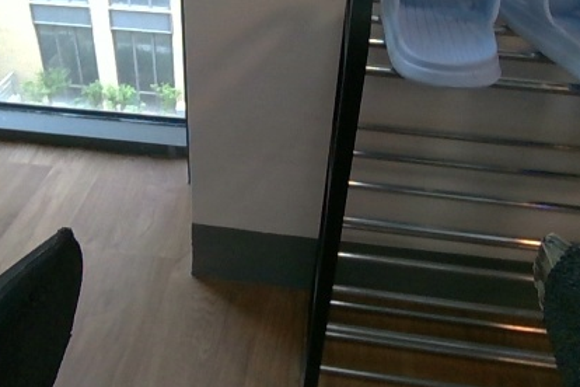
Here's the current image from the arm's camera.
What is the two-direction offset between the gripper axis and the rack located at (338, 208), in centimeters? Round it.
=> 7cm right; 23cm down
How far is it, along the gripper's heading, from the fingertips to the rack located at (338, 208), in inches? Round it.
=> approximately 12in
